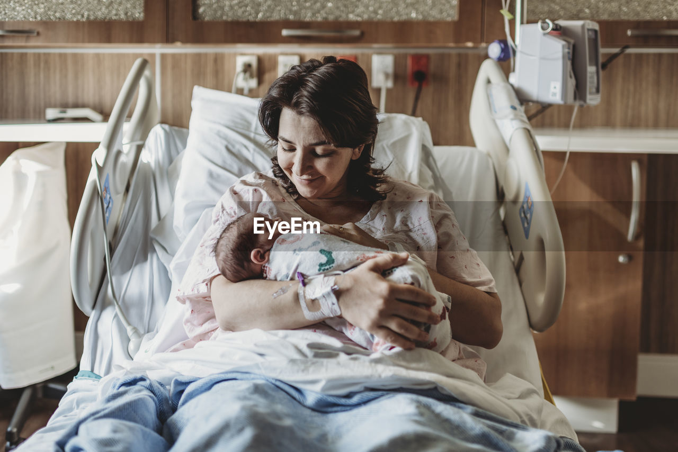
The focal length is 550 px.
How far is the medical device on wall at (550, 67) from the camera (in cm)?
168.6
